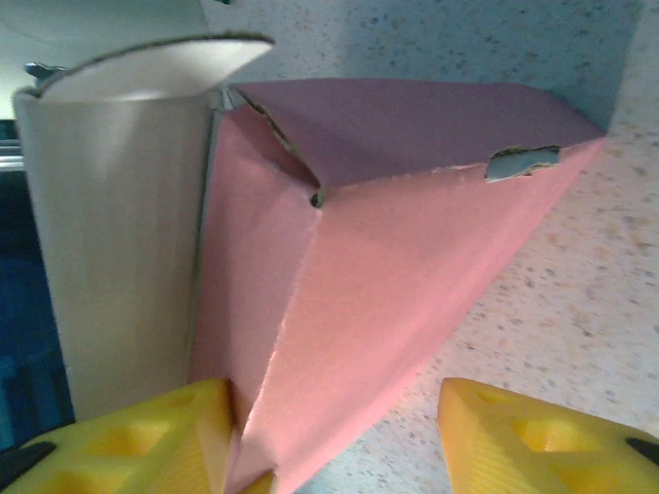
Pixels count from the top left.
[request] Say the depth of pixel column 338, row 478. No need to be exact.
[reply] The camera is 31 centimetres from pixel column 338, row 478.
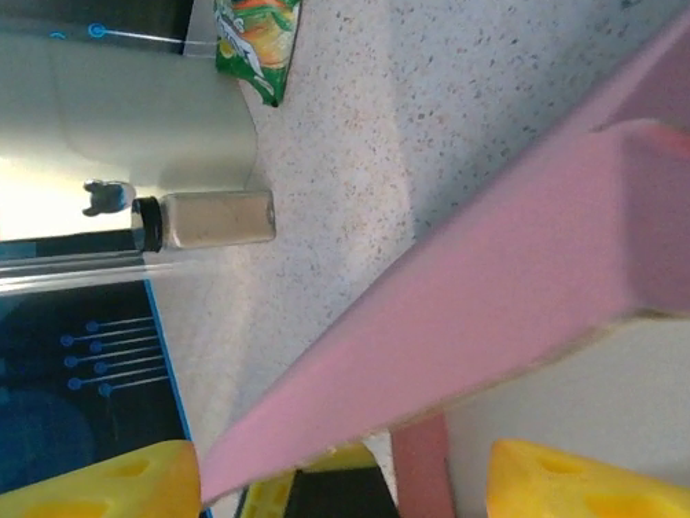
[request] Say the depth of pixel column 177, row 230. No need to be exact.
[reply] The camera is 40 centimetres from pixel column 177, row 230.
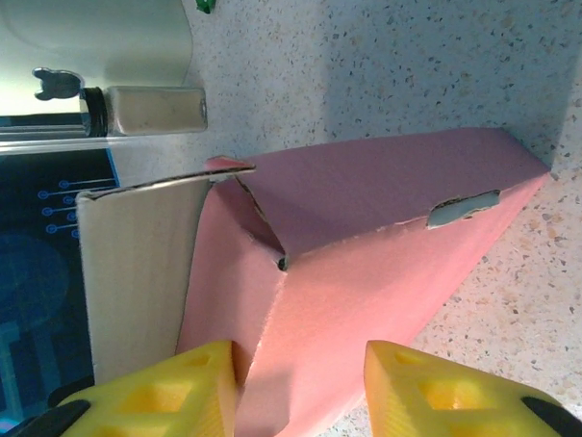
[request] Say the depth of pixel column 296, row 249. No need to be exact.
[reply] The camera is 7 centimetres from pixel column 296, row 249.
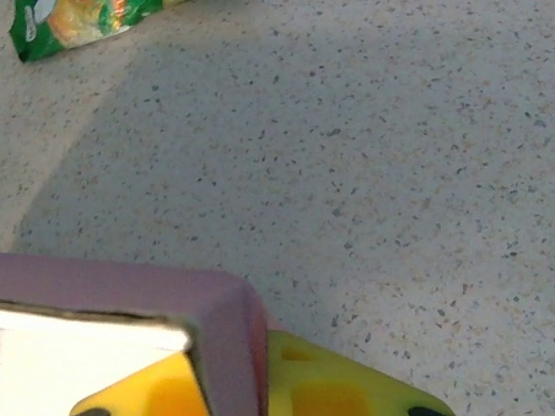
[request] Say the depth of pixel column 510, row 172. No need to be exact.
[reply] The camera is 24 centimetres from pixel column 510, row 172.
